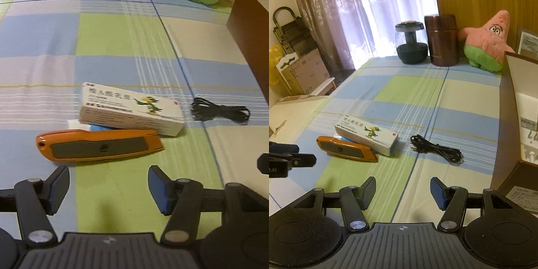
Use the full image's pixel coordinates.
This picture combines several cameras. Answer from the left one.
The distance between the lens and the white carton seen at [131, 109] is 25.8 centimeters.
The distance of the table seen at [41, 46] from the white carton seen at [131, 109] is about 22.1 centimeters.
The true width of the white carton seen at [131, 109] is 4.5 centimeters.
Comparing how far the orange box cutter seen at [100, 147] and the table seen at [41, 46] are from the camera, the farther is the table.
